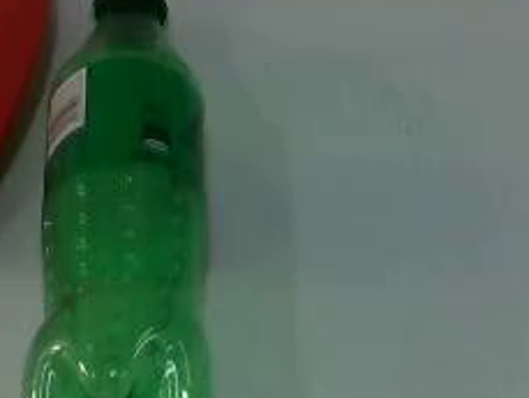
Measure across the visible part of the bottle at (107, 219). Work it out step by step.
Actual span: about 5.7 cm
Endpoints: (42, 219), (204, 219)
Span in the image = 204 - 42 = 162 px
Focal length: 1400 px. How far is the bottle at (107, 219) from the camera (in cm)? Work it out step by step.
Depth = focal length * actual span / span in the image = 1400 * 5.7 / 162 = 49.3 cm
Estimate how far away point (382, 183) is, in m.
0.570
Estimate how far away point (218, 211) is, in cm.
56.2
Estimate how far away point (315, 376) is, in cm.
50.6
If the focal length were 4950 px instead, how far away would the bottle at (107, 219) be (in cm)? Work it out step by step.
Depth = focal length * actual span / span in the image = 4950 * 5.7 / 162 = 174.2 cm
